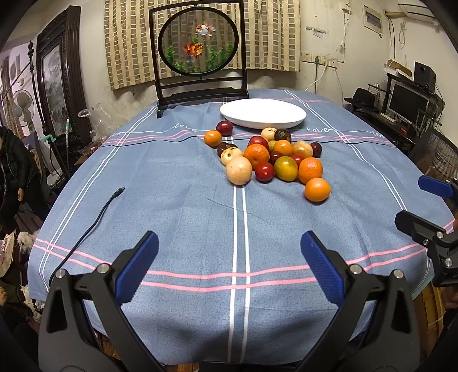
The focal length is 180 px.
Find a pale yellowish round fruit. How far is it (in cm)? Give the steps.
Position in the image: (239, 169)
Endpoints: (234, 158), (243, 184)
Span in the image = √((243 − 234)² + (184 − 158)²) = 28 px
Physical span ≈ 4.3 cm
Depth = focal length × physical span / span in the image = 180 × 4.3 / 28 = 27.6 cm
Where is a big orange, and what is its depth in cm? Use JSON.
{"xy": [311, 167], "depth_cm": 24.7}
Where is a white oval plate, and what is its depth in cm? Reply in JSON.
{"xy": [250, 112], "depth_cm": 53.6}
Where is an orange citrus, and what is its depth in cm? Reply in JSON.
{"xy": [317, 190], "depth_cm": 22.2}
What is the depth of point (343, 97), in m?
1.190
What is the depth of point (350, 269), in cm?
6.1
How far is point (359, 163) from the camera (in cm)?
29.6
